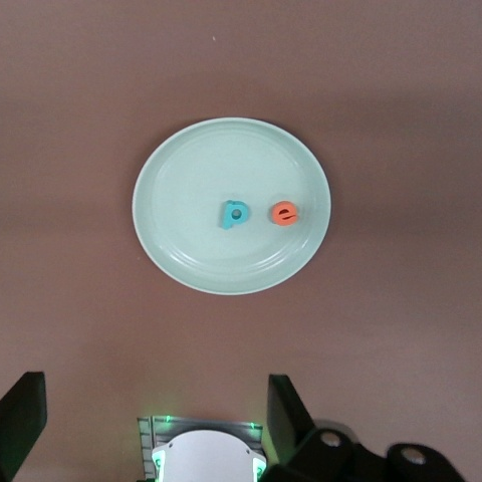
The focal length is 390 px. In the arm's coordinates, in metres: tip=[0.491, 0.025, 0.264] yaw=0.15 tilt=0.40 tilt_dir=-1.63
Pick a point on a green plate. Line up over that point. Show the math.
Green plate: at (218, 161)
Spot straight below the gripper: (195, 174)
Offset right in the picture ~ 0.022 m
Offset up in the picture ~ 0.014 m
Picture right, in the arm's axes = (cos(yaw), sin(yaw)) = (cos(0.15), sin(0.15)) = (0.989, 0.149)
Picture up, in the arm's axes = (-sin(yaw), cos(yaw)) = (-0.149, 0.989)
Move = offset right * picture right + offset up * picture up = 0.022 * (0.989, 0.149) + 0.014 * (-0.149, 0.989) = (0.020, 0.017) m
New position = tip + move = (0.491, 0.025) + (0.020, 0.017) = (0.511, 0.042) m
Length of the move = sqrt(0.020**2 + 0.017**2) = 0.026 m
Lined up already (within 0.02 m)? 0.026 >= 0.02, so no
